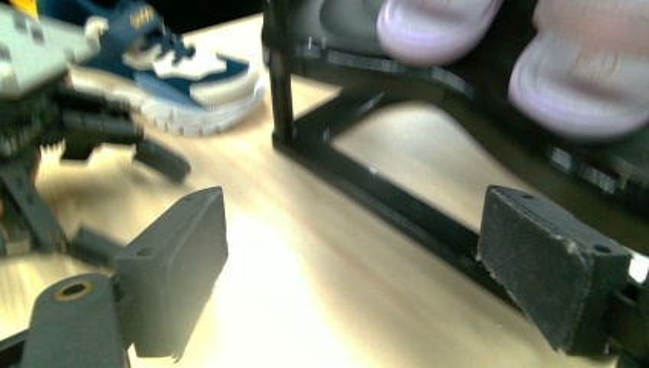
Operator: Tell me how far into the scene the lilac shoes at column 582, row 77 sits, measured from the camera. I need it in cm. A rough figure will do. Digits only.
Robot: 13
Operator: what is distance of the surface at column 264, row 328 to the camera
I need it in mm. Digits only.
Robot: 182
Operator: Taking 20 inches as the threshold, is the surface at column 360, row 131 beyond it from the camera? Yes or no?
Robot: No
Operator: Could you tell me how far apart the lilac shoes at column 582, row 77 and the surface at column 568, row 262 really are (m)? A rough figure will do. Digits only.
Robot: 0.10
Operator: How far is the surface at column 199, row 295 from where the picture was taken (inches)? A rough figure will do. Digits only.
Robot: 3
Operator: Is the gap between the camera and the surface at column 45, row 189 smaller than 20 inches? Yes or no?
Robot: Yes
